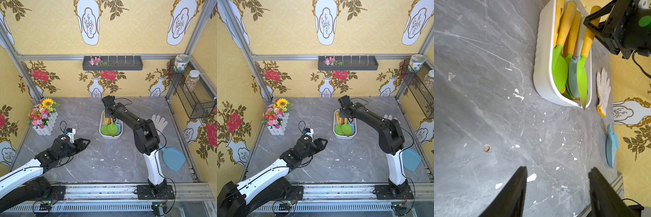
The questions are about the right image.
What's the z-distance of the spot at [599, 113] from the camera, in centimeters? roughly 49 cm
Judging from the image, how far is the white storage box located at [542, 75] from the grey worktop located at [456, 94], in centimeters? roughly 13 cm
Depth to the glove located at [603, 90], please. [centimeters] roughly 53 cm
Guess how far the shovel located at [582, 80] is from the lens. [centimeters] roughly 29 cm
